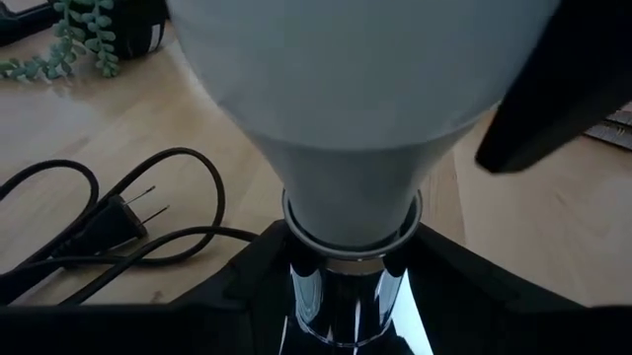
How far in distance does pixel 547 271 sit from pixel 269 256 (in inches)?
6.27

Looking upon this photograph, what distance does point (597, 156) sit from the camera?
0.23 meters

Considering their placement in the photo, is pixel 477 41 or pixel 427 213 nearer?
pixel 477 41

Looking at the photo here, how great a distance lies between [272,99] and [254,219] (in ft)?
0.46

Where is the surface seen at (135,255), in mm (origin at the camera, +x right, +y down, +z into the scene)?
(-89, 37, 154)

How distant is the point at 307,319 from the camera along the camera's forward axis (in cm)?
11.2

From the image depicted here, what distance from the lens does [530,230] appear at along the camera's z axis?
0.602 ft

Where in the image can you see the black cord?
[149,213]

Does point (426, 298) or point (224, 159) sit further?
point (224, 159)

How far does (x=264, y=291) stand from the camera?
68mm

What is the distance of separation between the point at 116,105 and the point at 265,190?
0.17 m

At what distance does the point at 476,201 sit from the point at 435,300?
13.7cm

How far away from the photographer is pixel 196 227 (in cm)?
16.8

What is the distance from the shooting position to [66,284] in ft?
0.49

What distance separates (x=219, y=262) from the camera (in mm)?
163

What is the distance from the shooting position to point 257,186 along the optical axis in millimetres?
203

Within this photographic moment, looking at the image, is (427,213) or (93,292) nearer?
(93,292)

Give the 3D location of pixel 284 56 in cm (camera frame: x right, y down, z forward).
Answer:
(-0.5, -1.8, 4.6)
